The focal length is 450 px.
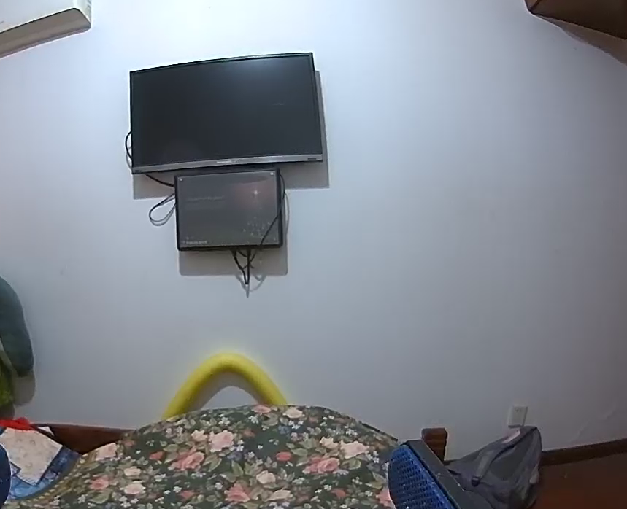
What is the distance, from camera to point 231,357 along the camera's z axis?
1682mm

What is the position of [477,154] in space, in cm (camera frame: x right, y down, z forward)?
(67.9, -41.2, 173.6)

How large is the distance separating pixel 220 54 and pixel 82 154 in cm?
71.1

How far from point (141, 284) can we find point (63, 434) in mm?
742

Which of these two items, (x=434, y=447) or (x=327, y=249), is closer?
(x=434, y=447)

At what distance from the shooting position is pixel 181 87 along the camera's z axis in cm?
161.8

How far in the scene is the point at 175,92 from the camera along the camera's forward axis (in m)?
1.62

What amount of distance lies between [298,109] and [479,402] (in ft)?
4.45

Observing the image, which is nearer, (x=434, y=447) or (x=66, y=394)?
(x=434, y=447)

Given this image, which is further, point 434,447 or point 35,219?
point 35,219

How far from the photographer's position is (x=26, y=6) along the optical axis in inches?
60.27

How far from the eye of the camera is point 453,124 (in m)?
1.73

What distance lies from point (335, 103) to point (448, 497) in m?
1.75

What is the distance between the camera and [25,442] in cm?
97.8

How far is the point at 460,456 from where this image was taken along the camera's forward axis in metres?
1.75

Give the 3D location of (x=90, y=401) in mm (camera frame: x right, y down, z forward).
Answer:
(-932, 620, 1679)

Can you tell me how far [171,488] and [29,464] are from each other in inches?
22.26

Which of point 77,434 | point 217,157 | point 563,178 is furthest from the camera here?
point 563,178

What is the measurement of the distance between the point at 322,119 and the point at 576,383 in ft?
5.17

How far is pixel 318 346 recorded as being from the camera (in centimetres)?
171.8

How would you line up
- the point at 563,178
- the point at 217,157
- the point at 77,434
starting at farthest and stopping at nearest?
the point at 563,178, the point at 217,157, the point at 77,434

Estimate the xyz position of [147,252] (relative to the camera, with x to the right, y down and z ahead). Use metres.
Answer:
(-0.644, -0.015, 1.692)

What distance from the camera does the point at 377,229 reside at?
1.72 meters
